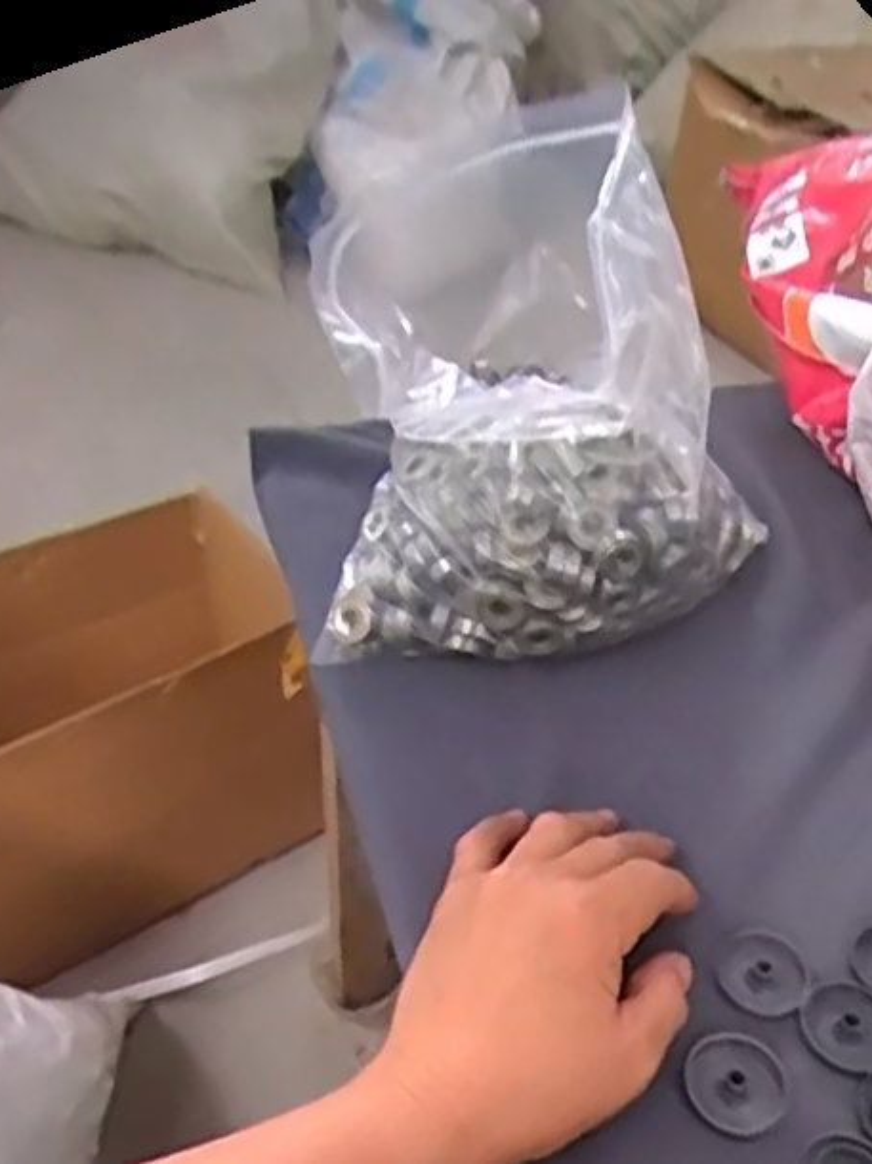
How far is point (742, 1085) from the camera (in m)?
0.394
